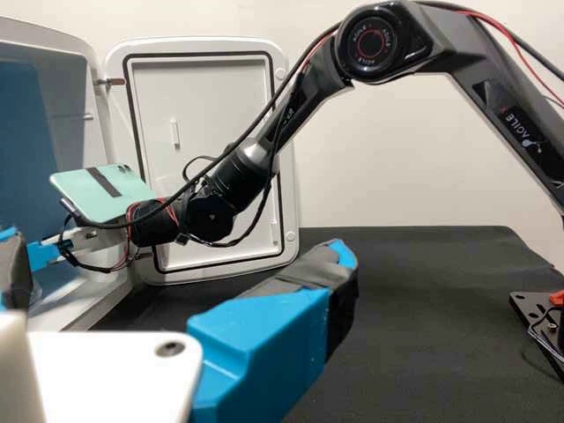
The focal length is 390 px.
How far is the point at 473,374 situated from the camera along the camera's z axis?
389mm

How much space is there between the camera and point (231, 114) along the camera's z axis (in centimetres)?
59.2

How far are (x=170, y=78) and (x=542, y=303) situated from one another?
56.6 cm

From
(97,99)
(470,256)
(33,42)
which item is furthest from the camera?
(470,256)

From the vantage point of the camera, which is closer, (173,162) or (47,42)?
(47,42)

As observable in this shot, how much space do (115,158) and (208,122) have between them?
0.463 feet

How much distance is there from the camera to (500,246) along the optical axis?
695 mm

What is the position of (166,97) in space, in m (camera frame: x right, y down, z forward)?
(-0.161, -0.165, 0.564)

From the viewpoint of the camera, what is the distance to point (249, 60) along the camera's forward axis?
57.7 cm

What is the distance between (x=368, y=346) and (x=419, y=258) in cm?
26.9

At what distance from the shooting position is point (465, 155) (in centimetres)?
75.8

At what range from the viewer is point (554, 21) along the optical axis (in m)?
0.681

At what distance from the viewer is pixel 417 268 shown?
62.6 centimetres

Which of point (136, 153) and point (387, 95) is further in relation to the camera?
point (387, 95)

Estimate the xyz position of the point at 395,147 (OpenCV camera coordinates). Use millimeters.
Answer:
(223, -127, 768)

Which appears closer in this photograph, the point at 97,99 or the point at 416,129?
the point at 97,99

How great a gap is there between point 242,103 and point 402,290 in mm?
358

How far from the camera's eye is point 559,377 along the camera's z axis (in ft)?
1.238

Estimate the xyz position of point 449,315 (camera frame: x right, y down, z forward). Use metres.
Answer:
(0.209, 0.127, 0.490)

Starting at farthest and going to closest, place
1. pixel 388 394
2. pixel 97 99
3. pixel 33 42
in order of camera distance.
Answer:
pixel 97 99 > pixel 33 42 > pixel 388 394

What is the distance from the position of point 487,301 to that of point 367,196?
1.093ft

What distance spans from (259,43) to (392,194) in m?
0.398

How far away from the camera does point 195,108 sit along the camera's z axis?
0.577 metres
